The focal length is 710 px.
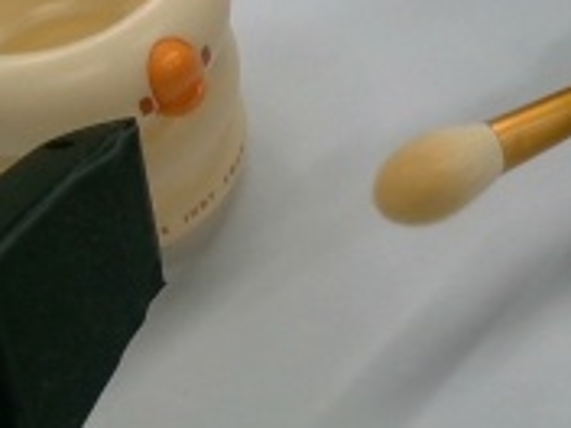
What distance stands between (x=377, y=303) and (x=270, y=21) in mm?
144

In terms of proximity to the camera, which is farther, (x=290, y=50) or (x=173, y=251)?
(x=290, y=50)

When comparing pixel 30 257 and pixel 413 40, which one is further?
pixel 413 40

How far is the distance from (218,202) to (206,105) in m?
0.048

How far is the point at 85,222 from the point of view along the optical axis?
0.086m

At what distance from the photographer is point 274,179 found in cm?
28.0

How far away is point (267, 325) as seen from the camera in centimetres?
25.0

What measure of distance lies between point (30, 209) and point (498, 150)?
135mm

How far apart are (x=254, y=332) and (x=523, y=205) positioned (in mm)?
115

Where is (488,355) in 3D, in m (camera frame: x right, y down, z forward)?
(0.071, 0.050, 0.240)

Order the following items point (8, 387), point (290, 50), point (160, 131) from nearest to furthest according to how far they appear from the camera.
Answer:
point (8, 387)
point (160, 131)
point (290, 50)

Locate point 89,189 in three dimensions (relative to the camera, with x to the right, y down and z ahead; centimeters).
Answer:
(-2.2, -0.3, 8.7)

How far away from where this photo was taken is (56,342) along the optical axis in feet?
0.263

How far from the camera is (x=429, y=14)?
0.324 meters

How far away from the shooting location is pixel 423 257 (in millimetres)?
260

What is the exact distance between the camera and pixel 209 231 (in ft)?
0.885

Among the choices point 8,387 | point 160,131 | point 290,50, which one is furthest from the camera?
point 290,50

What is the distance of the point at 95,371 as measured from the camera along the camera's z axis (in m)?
0.087

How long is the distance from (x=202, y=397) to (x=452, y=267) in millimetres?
99

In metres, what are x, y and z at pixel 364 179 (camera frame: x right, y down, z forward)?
(0.032, -0.013, 0.279)

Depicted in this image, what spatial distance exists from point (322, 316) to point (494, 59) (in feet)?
0.475

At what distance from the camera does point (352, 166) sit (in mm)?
282

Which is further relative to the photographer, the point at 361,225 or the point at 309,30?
the point at 309,30
